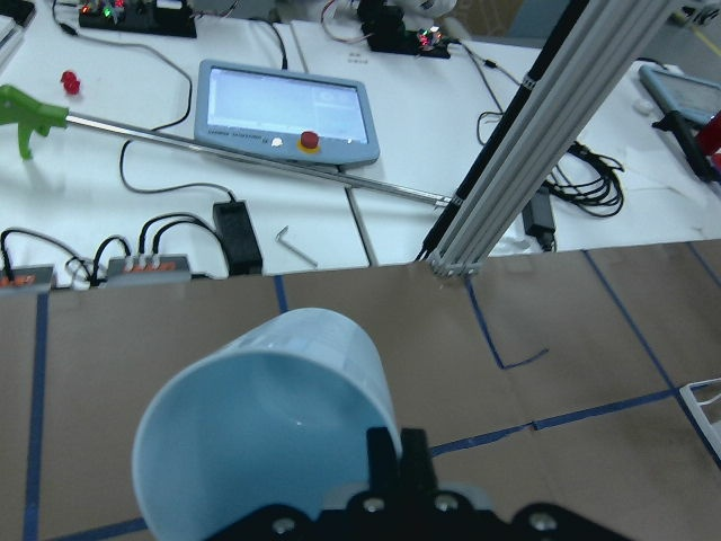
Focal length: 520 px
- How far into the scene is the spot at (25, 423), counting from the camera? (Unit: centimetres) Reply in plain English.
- Seen from the camera, the spot at (25, 423) lies at a depth of 45.1 centimetres.
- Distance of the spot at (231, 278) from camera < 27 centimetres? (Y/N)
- N
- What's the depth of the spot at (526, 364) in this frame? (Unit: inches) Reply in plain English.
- Looking through the camera, the spot at (526, 364) is about 25.3 inches away.
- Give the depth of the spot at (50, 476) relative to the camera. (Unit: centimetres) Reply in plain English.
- From the lens, the spot at (50, 476) is about 43.2 centimetres away.
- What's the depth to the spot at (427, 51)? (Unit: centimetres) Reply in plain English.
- The spot at (427, 51) lies at roughly 116.6 centimetres from the camera.
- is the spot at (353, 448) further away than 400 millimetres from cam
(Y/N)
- N
